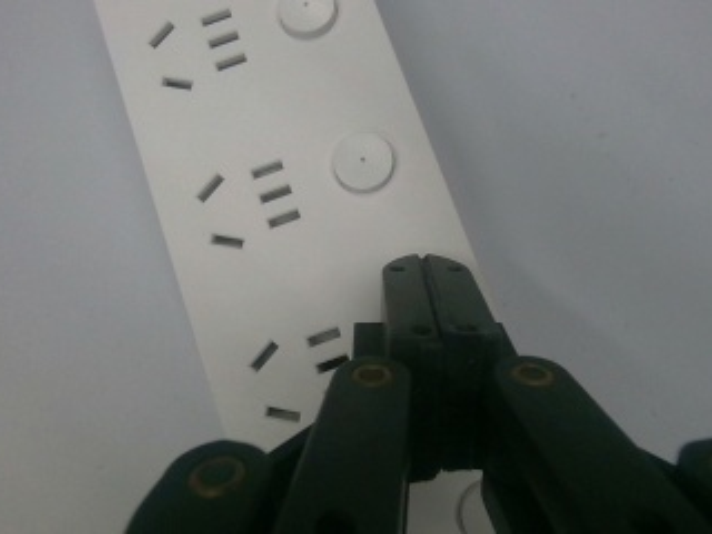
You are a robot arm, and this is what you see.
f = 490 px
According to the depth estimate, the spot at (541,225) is 5.5 inches from the camera.
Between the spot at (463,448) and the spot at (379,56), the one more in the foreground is the spot at (463,448).
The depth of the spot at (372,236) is 4.4 inches.
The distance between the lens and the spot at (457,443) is 3.1 inches.
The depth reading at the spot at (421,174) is 4.4 inches.
